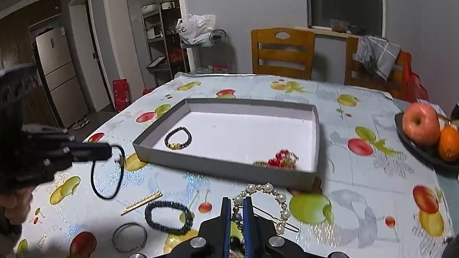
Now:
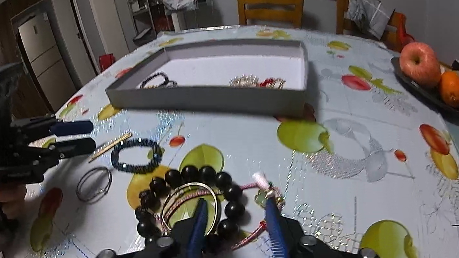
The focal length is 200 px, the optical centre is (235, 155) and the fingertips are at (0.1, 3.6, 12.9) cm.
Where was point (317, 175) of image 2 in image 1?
[318, 243]
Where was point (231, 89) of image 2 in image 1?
[252, 166]
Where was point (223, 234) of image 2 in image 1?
out of view
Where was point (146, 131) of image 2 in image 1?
[175, 193]
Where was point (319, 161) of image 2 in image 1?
[321, 231]
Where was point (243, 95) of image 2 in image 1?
[262, 172]
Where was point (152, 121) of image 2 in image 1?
[180, 183]
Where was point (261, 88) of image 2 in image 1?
[278, 169]
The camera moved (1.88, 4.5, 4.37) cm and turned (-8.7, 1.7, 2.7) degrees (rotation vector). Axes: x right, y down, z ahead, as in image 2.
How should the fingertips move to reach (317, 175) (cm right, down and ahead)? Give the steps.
Same point in image 1: (318, 243)
Lens distortion: too large to triangulate
Depth ≈ 15.8 cm
Right of the camera ≈ 6.9 cm
Down from the camera ≈ 1.6 cm
From the fingertips = (right, down, depth) − fingertips = (6.9, 1.6, 15.8) − (0.1, 3.6, 12.9) = (6.8, -2.0, 2.9) cm
Between the fingers? no
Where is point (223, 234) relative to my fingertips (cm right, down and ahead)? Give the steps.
Same point in image 1: out of view, so can't triangulate
Depth ≈ 12.3 cm
Right of the camera ≈ -0.8 cm
Down from the camera ≈ 5.2 cm
From the fingertips = (right, down, depth) − fingertips = (-0.8, 5.2, 12.3) − (0.1, 3.6, 12.9) = (-0.9, 1.6, -0.6) cm
Between the fingers? maybe
